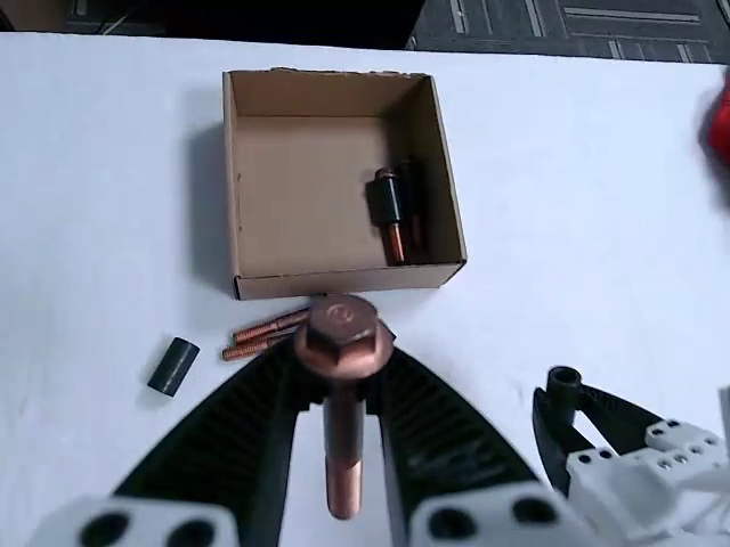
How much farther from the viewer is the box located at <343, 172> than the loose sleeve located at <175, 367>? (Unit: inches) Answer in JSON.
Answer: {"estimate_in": 3.5}
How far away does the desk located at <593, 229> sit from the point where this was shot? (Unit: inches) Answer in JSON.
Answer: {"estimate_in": 17.1}
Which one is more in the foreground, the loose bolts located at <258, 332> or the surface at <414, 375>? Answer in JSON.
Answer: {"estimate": "surface at <414, 375>"}
